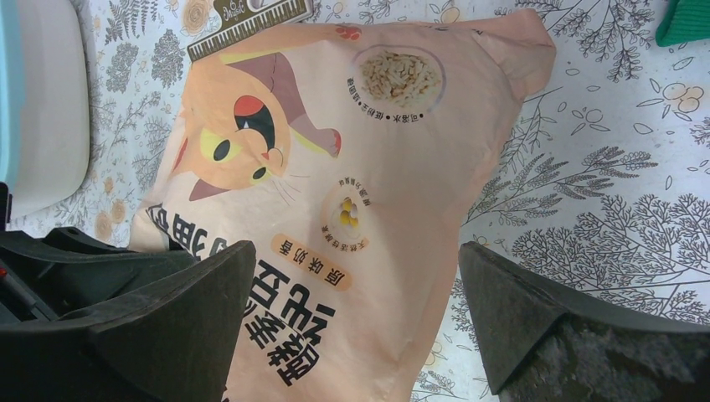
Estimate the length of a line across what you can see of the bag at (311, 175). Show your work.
True size ≈ 18.1 cm
Edges: (178, 117), (457, 239)
Apparent size = √((457 - 178)² + (239 - 117)²) = 305 px
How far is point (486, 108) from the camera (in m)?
0.193
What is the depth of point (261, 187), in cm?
19.8
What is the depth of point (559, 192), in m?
0.215
